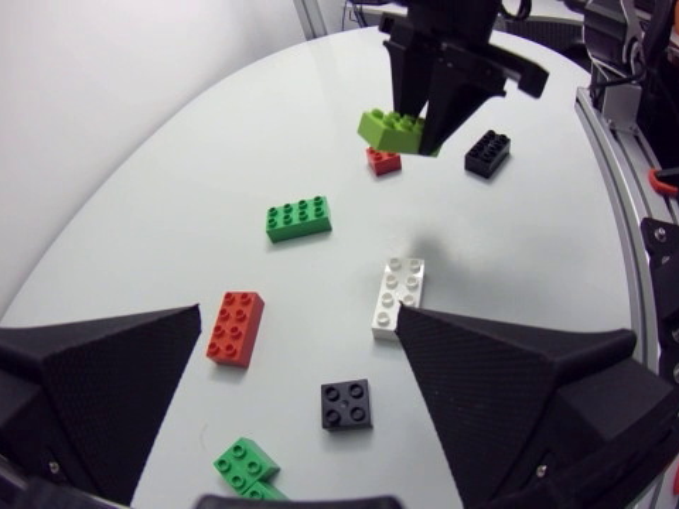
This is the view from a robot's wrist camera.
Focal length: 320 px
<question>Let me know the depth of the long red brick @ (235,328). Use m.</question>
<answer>0.243 m</answer>
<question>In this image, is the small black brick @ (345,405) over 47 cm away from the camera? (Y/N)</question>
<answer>N</answer>
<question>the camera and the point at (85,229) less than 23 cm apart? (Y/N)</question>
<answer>N</answer>
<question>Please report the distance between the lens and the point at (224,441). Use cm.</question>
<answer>20.3 cm</answer>
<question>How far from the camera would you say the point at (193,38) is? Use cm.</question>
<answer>68.3 cm</answer>
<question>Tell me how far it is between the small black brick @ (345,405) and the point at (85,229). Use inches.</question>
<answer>21.6 in</answer>
